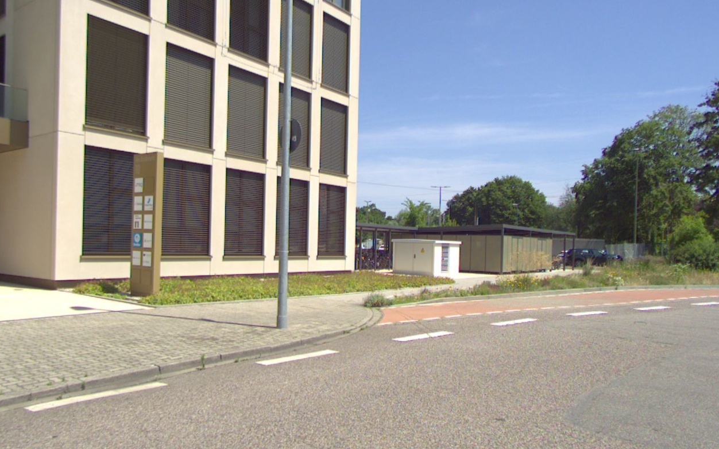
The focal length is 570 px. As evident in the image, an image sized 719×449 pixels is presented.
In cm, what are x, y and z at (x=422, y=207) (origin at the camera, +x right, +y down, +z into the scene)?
(617, -157, 5877)

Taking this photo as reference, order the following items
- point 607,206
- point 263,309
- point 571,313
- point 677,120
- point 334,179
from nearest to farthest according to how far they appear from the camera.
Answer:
point 263,309
point 571,313
point 334,179
point 607,206
point 677,120

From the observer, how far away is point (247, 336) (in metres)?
8.66

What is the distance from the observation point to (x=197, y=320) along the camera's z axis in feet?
33.0

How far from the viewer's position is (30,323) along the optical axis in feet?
29.5

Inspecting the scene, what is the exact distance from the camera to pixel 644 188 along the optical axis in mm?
63349

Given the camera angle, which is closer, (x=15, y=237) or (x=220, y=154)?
(x=15, y=237)

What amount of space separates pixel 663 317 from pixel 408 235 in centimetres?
2468

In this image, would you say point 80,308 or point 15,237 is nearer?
point 80,308

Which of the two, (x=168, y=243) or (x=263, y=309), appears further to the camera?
(x=168, y=243)

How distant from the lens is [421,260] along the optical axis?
30.0m

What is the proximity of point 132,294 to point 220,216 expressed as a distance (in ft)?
18.9

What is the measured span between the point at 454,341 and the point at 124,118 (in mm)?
11781

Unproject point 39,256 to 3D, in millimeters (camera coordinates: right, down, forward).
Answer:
(-8816, 842, 14672)

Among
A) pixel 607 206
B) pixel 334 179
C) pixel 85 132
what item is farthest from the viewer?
pixel 607 206

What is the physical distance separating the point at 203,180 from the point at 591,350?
13.7 m

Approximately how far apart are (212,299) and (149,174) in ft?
11.2

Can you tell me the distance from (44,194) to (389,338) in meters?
10.7

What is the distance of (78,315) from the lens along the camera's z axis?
9948 millimetres

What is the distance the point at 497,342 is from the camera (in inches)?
375

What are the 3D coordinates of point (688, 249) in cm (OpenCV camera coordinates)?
(2067, 156, 3953)

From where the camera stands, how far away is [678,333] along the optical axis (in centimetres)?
1076

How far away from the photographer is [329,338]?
951 centimetres
